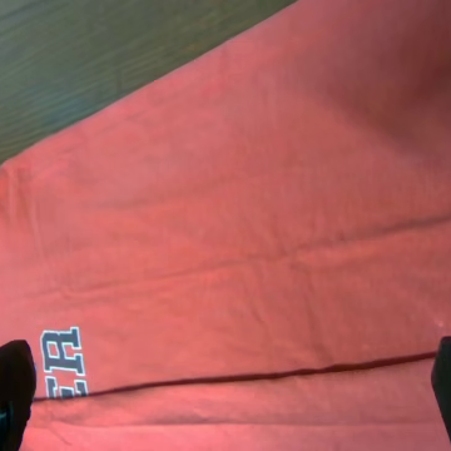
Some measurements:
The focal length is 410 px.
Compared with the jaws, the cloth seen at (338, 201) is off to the right.
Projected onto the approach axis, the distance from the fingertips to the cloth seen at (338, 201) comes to 13.7 centimetres.
